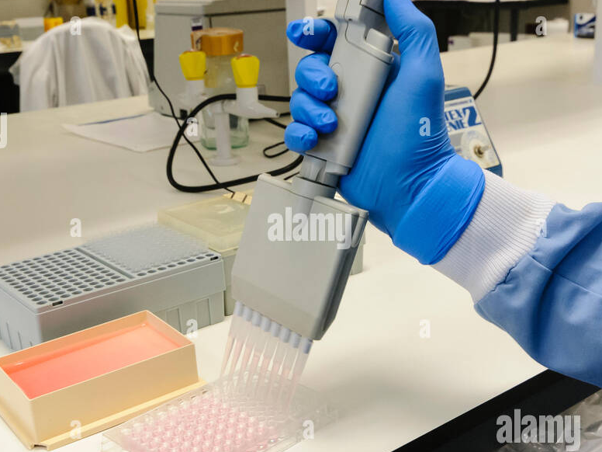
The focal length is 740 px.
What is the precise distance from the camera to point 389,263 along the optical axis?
3.41 feet

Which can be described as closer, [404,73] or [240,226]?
[404,73]

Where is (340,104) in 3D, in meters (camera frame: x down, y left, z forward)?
(-0.11, -0.03, 0.67)

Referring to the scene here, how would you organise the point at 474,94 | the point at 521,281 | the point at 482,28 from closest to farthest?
the point at 521,281 < the point at 474,94 < the point at 482,28

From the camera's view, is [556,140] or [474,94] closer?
[556,140]

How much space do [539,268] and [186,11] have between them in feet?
3.76

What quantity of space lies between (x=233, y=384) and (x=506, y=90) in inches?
64.1

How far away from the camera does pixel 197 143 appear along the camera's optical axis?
158 cm

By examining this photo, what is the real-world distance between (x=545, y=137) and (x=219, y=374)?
1.13m

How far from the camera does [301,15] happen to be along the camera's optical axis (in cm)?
155

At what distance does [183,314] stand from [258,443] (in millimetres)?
242

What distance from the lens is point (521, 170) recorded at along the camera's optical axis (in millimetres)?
1401

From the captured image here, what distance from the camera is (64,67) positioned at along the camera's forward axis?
330 centimetres

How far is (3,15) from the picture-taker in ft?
15.2

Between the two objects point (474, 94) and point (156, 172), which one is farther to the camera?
point (474, 94)

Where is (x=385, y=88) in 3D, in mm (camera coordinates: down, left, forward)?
(-128, -80, 703)

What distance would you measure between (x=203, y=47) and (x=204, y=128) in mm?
200

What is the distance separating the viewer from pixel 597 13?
7.00ft

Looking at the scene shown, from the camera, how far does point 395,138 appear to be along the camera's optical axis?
681mm

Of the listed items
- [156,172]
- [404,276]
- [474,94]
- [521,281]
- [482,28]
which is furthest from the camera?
[482,28]

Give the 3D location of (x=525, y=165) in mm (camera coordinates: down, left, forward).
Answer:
(-115, -431, 1429)

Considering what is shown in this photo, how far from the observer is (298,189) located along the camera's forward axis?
0.66 metres

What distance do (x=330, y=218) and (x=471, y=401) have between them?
0.23m
